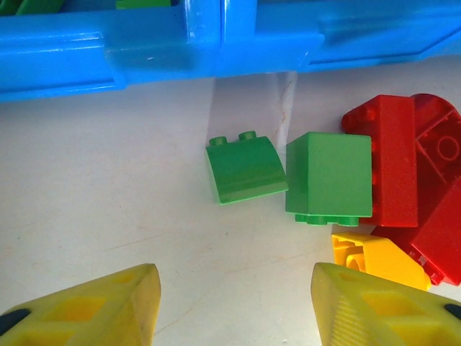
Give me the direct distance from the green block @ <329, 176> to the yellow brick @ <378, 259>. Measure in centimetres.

about 4.4 centimetres

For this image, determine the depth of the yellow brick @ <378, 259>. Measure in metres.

about 0.129 metres

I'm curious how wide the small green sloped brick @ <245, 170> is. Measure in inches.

about 1.3 inches

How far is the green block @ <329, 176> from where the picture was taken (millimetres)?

about 129 millimetres

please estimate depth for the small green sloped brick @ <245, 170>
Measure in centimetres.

about 13.1 centimetres

